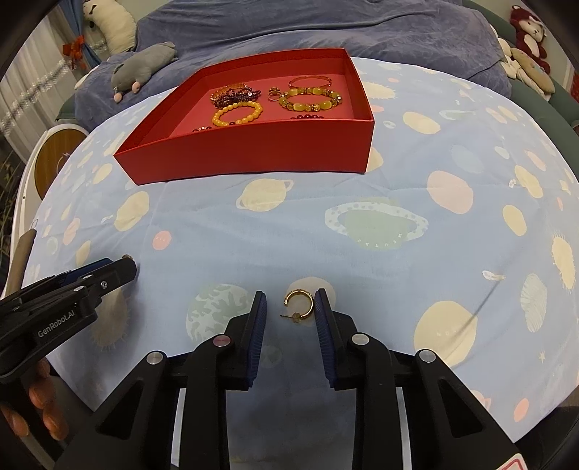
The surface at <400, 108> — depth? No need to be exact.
Looks like 21 centimeters.
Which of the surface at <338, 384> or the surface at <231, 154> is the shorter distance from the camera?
The surface at <338, 384> is nearer the lens.
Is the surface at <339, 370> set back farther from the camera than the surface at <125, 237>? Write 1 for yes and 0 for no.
0
